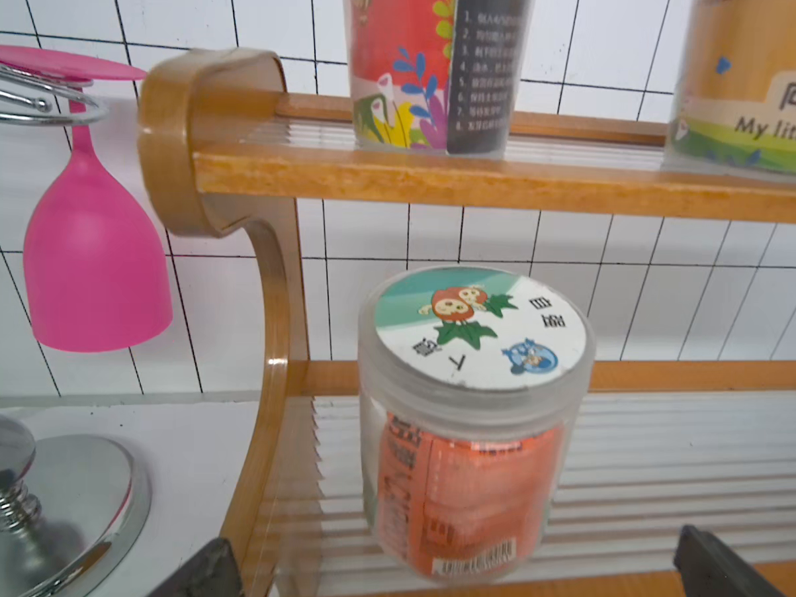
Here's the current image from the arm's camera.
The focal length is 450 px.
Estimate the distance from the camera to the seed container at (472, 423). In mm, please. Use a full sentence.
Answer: The seed container at (472, 423) has a depth from the camera of 129 mm.
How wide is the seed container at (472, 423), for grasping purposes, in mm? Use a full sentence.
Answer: The real-world width of the seed container at (472, 423) is close to 71 mm.
